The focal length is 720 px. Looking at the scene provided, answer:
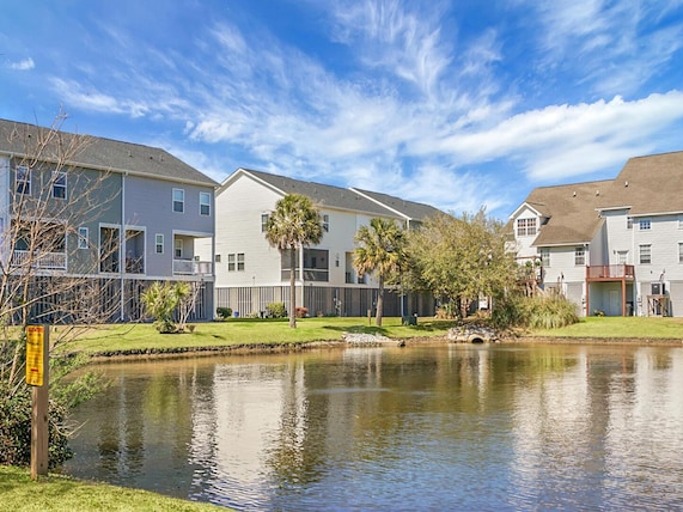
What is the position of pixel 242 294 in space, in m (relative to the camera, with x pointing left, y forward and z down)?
(8.09, 58.91, 3.17)

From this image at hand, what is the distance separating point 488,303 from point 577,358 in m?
28.2

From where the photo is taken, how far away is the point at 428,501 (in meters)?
10.6

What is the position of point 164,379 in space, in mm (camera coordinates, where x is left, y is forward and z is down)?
(6187, 25291, 4327)

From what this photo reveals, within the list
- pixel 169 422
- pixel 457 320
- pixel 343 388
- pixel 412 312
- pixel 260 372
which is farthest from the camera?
pixel 412 312

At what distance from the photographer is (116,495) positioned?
358 inches

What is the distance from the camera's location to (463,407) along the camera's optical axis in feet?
62.5

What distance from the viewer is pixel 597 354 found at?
120 feet

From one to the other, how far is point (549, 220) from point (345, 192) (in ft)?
59.7

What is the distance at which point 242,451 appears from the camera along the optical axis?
549 inches

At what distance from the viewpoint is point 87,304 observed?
14.0 m

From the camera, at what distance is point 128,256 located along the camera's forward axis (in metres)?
44.9

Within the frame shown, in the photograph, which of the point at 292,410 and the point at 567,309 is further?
the point at 567,309

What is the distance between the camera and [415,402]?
66.1 feet

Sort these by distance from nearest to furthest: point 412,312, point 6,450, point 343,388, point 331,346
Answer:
1. point 6,450
2. point 343,388
3. point 331,346
4. point 412,312

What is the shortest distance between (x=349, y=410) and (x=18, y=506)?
37.8 feet

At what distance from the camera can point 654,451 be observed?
13640 millimetres

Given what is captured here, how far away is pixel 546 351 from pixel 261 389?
69.3ft

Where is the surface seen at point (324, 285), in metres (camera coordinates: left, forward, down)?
(1.35, 58.26, 2.36)

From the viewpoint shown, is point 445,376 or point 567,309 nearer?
point 445,376

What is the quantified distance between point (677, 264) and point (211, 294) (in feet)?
114

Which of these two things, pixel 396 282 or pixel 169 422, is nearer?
pixel 169 422

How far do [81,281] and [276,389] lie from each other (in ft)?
36.6
